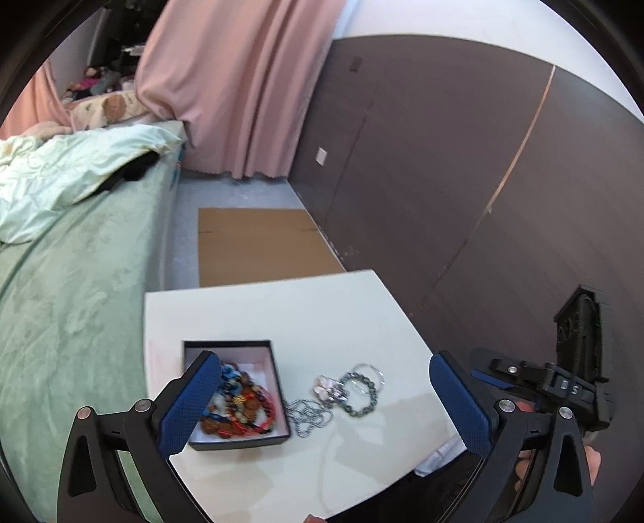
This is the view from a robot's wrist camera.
Depth comparison of the surface at (397, 97) and the surface at (404, 431): the farther is the surface at (397, 97).
Depth comparison of the surface at (220, 462) and the surface at (394, 219): the farther is the surface at (394, 219).
Depth comparison of the surface at (302, 215) and the surface at (532, 327): the farther is the surface at (302, 215).
The distance of the surface at (302, 215) from the surface at (404, 431) is about 55.4 in.
